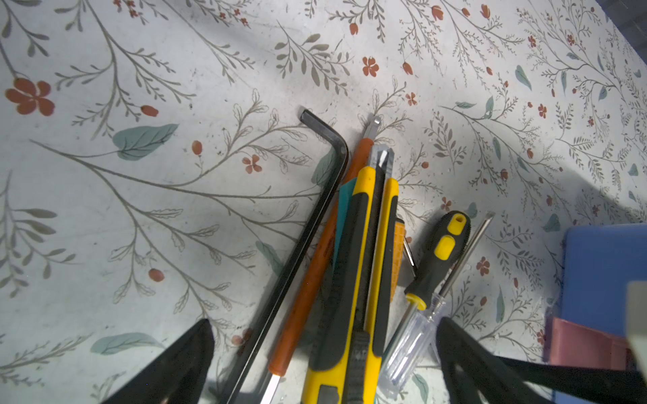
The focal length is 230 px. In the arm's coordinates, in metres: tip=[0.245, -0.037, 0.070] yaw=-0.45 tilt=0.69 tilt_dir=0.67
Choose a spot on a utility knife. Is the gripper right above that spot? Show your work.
Utility knife: at (353, 266)
Going straight down, the gripper lands at: (290, 296)
Offset right in the picture ~ 0.028 m
Offset up in the picture ~ 0.021 m
Picture right, in the arm's axes = (cos(yaw), sin(yaw)) = (cos(-0.45), sin(-0.45)) = (0.900, -0.435)
Picture up, in the arm's axes = (-sin(yaw), cos(yaw)) = (0.435, 0.900)
Move = offset right * picture right + offset up * picture up = 0.028 * (0.900, -0.435) + 0.021 * (0.435, 0.900) = (0.034, 0.007) m
Target = tip + move = (0.245, -0.037) + (0.034, 0.007) = (0.279, -0.030) m
Length of the move = sqrt(0.034**2 + 0.007**2) = 0.035 m
Lined up (within 0.02 m)? 0.035 >= 0.02, so no
